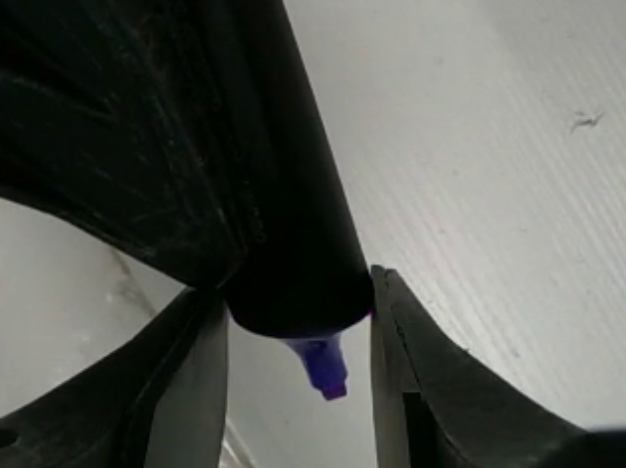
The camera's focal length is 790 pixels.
<question>Please tell me whether the point at <286, 391> or the point at <264, 198> is farther from the camera.</question>
<answer>The point at <286, 391></answer>
<question>Please tell me whether the point at <533, 218> or the point at <2, 204> is farther from the camera.</question>
<answer>The point at <2, 204></answer>
<question>Please tell me whether the point at <363, 465> or the point at <104, 405> is farther from the camera.</question>
<answer>The point at <363, 465></answer>
<question>What is the distance between the camera and the point at <547, 339>?</question>
<answer>Roughly 10.6 inches</answer>
<question>What is the Euclidean distance between the point at <2, 204> and the point at <363, 465>?</question>
<answer>Roughly 7.3 inches</answer>
